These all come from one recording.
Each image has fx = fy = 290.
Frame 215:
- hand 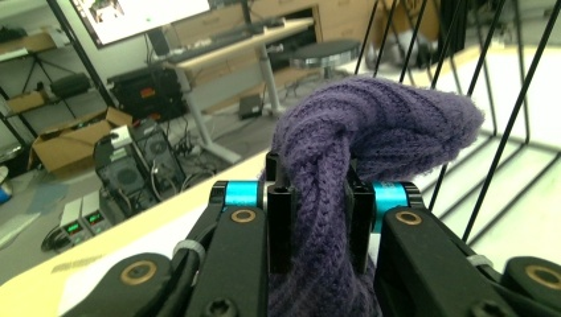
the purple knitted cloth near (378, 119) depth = 0.09 meters
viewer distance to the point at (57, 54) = 2.43 meters
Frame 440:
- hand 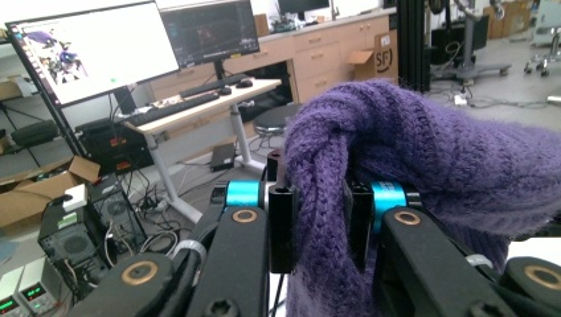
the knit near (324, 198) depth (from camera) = 0.08 meters
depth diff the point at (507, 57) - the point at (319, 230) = 3.58 meters
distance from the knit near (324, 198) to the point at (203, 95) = 1.58 meters
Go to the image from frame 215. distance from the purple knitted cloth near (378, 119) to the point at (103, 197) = 1.74 meters
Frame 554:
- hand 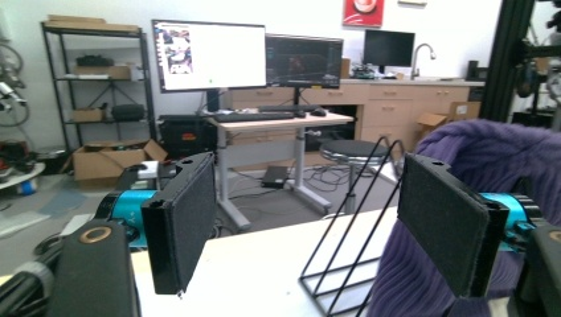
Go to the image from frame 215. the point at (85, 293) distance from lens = 0.29 meters
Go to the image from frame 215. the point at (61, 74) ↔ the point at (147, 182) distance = 1.89 meters
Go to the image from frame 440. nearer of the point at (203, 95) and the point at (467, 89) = The point at (203, 95)
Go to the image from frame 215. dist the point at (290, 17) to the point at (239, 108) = 0.98 meters
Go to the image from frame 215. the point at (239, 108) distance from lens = 2.42 meters
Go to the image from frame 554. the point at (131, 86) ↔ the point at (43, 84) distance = 0.69 meters
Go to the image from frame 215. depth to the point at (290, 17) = 2.59 meters
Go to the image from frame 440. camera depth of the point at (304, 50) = 2.76 meters
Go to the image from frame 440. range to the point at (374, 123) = 0.09 meters
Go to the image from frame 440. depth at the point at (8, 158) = 2.37 meters
